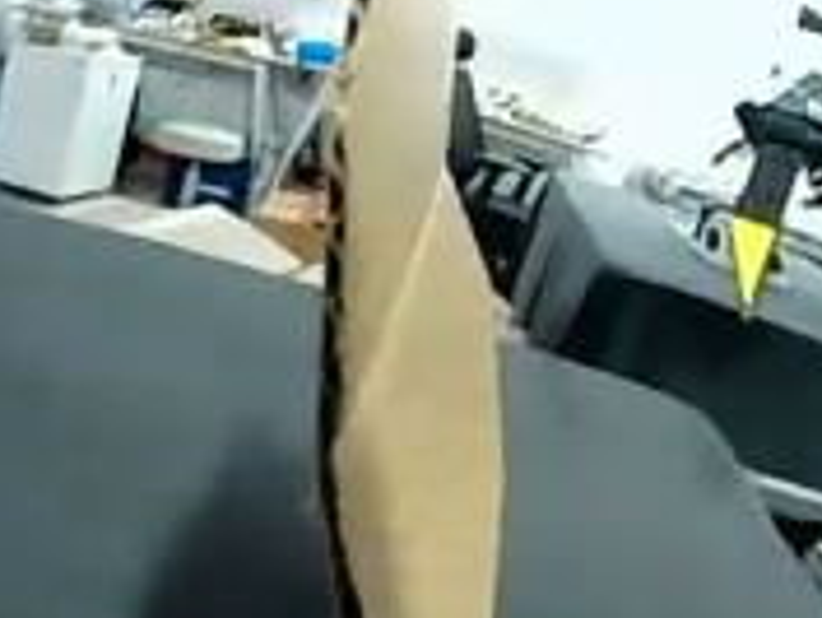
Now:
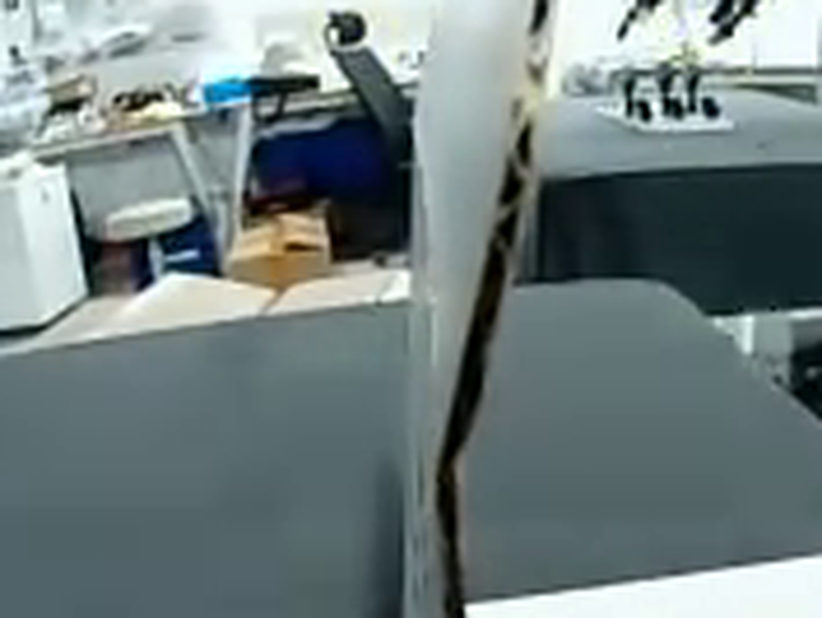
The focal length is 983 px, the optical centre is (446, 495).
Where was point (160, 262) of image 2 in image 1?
[193, 187]
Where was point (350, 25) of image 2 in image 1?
[465, 44]
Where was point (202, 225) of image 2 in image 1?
[244, 169]
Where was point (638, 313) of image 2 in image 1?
[683, 435]
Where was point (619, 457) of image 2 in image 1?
[652, 566]
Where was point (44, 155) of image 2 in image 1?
[127, 41]
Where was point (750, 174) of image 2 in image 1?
[795, 341]
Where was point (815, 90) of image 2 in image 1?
out of view
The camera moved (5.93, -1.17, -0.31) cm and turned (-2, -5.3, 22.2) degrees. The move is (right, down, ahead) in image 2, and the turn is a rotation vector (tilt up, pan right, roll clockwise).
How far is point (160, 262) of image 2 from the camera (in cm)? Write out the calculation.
In image 1: (193, 187)
Lens distortion: too large to triangulate
Depth ≈ 394.5 cm
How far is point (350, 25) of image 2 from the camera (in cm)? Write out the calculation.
In image 1: (465, 44)
Lens distortion: too large to triangulate
Depth ≈ 381.2 cm
